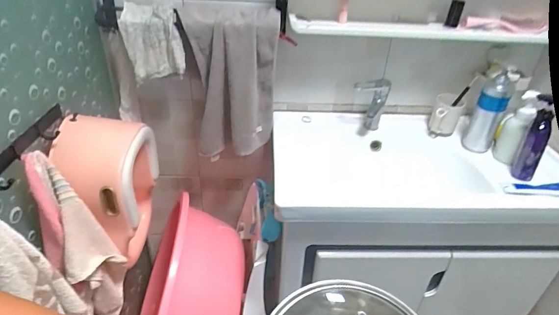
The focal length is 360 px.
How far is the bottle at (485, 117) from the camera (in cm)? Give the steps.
Opposite edges: (506, 70), (472, 152)
Physical span: about 24.9 cm
Span in the image = sqrt((506 - 472)^2 + (152 - 70)^2) = 89 px
Depth = focal length * physical span / span in the image = 360 * 24.9 / 89 = 100.7 cm
